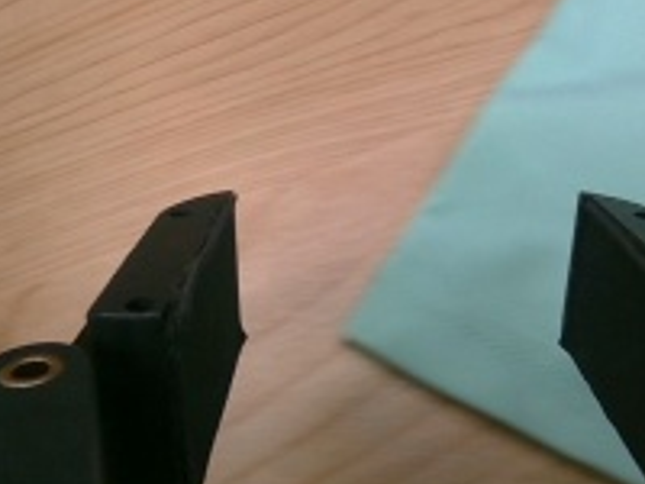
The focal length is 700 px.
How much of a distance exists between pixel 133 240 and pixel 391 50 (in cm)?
7.0

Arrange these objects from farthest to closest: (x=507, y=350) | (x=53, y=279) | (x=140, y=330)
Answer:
(x=53, y=279) > (x=507, y=350) > (x=140, y=330)

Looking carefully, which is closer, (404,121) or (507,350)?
(507,350)

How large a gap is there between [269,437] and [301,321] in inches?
0.87

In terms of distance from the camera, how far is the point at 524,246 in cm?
13.3

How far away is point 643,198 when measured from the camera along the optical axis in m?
0.133

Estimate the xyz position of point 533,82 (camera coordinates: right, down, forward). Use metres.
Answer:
(0.045, -0.034, 0.148)

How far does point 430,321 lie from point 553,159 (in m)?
0.042

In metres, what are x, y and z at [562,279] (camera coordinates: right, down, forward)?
(0.045, 0.007, 0.129)

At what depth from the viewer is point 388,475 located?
11.9 cm

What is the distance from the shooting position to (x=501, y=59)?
5.97 inches

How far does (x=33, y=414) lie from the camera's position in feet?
0.210

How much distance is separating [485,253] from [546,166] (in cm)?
2.3

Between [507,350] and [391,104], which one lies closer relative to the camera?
[507,350]

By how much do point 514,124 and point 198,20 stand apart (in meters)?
0.080

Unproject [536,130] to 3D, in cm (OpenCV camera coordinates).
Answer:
(4.4, -2.3, 14.3)

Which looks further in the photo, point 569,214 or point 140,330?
point 569,214

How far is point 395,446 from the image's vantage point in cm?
12.1

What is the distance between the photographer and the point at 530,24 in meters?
0.155

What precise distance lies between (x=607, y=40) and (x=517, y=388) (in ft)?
0.262

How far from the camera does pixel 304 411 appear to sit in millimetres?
126

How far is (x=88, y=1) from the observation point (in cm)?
17.9

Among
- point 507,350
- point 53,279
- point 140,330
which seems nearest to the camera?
point 140,330
